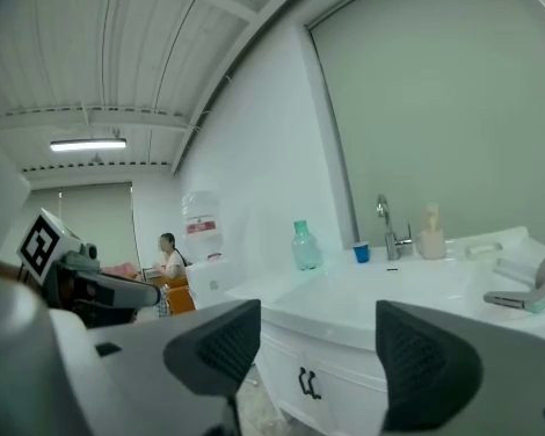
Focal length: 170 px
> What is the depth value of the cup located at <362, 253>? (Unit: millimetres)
635 millimetres
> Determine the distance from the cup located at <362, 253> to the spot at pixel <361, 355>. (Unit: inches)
17.4 inches
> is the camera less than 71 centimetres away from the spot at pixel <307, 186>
no
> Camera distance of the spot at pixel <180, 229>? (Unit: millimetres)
3961 millimetres
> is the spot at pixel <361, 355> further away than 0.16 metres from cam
yes
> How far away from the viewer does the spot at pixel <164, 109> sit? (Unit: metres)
2.228 metres
